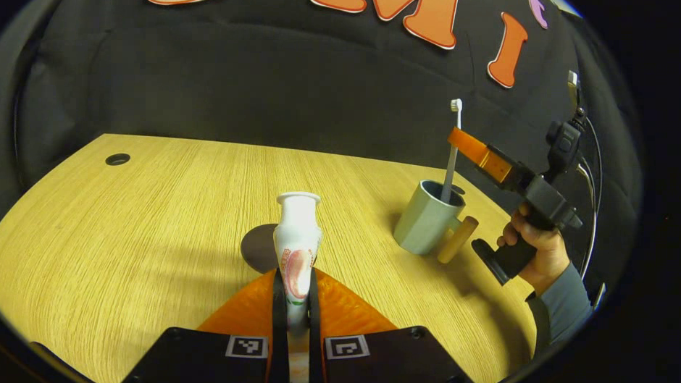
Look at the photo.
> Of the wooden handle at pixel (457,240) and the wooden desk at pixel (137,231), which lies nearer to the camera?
The wooden desk
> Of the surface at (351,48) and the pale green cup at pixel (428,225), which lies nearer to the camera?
The pale green cup at pixel (428,225)
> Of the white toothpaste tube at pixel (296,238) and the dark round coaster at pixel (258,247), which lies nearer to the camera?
The white toothpaste tube
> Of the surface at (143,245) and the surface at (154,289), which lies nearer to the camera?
The surface at (154,289)
